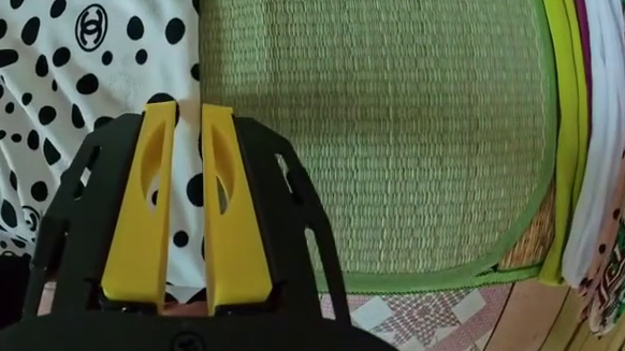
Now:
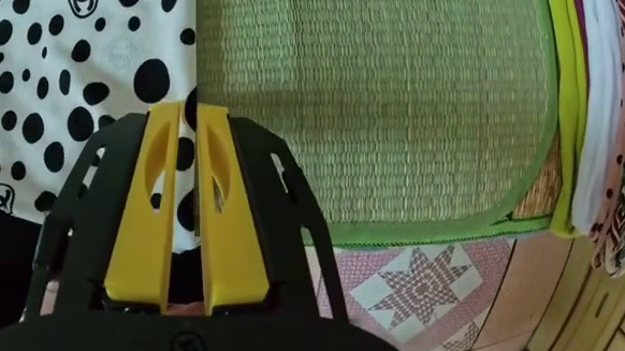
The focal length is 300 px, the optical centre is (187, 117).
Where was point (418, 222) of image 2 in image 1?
[395, 274]
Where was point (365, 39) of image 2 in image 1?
[347, 88]
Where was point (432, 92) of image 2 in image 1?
[416, 144]
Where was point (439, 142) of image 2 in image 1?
[421, 196]
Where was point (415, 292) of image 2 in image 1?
[415, 315]
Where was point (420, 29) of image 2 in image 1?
[407, 77]
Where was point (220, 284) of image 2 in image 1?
on the gripper
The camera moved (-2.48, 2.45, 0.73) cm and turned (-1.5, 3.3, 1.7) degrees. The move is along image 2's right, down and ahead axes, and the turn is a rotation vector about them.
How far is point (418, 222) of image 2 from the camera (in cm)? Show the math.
Same point in image 1: (395, 274)
Lens distortion: too large to triangulate
Estimated depth ≈ 15.8 cm
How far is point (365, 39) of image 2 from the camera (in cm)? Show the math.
Same point in image 1: (347, 88)
Lens distortion: too large to triangulate
Estimated depth ≈ 16.7 cm
